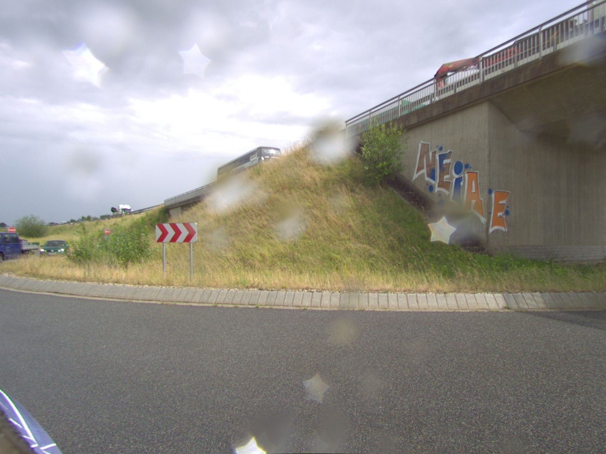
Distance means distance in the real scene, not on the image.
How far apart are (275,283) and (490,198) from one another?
28.7 ft

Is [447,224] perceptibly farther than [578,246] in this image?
No

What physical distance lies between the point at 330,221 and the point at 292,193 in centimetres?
283

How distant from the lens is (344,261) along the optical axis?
36.4ft

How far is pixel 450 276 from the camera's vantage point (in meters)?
9.79

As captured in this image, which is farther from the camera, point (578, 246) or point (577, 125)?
point (578, 246)

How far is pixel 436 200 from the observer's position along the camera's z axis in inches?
596

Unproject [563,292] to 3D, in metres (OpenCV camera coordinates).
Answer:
(4.85, 1.19, 6.85)

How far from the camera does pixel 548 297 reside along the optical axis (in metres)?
6.72

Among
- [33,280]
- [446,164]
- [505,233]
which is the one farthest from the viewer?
[446,164]

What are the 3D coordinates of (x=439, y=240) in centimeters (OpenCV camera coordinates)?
(440, 44, 1205)

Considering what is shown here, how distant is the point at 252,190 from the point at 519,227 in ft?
38.0

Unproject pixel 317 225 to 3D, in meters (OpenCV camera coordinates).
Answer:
(0.50, -0.05, 13.19)

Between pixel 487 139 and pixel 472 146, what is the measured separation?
0.65 metres

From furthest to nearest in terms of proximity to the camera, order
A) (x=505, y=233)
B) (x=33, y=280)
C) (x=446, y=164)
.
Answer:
(x=446, y=164) → (x=505, y=233) → (x=33, y=280)

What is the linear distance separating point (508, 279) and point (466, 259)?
10.9 feet

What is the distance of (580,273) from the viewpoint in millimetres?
9474

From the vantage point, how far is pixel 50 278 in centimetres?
1148

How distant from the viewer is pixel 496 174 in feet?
43.0

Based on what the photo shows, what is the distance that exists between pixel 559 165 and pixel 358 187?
8180mm

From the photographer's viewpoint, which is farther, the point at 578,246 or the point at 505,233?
the point at 578,246

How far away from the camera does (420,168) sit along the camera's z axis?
16.0 metres

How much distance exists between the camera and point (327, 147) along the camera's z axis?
59.4 feet
